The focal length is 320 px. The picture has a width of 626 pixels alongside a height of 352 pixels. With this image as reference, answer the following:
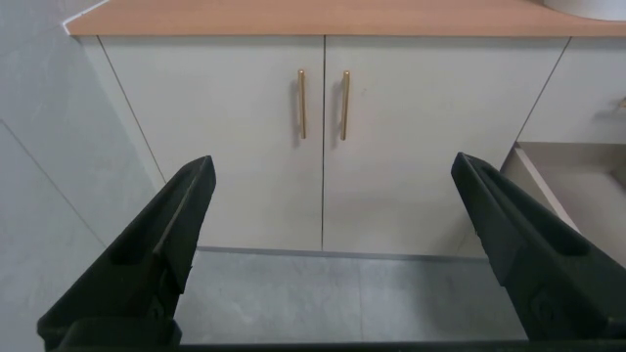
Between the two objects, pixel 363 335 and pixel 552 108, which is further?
pixel 363 335

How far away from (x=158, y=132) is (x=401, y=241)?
71.9 cm

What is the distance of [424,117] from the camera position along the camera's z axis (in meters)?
0.646

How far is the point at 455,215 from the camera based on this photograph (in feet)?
2.823

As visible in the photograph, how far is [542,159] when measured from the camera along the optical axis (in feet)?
2.458

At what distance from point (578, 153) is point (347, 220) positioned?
0.583 meters

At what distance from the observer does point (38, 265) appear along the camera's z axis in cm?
50.2

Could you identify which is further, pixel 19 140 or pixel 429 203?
pixel 429 203

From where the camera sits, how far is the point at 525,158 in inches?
26.40

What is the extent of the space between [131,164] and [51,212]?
0.731 ft

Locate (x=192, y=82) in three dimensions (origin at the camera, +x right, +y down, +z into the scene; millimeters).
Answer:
(-233, -197, 611)

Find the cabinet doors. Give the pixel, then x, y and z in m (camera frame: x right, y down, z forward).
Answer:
(324, 127), at (0.026, -0.119, 0.676)

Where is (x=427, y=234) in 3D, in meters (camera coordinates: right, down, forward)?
(0.339, 0.148, 0.924)

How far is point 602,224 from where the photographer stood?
75.2 cm

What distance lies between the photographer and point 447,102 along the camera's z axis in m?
0.620

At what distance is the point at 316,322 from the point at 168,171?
60.3 centimetres

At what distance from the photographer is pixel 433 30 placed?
52.4 cm
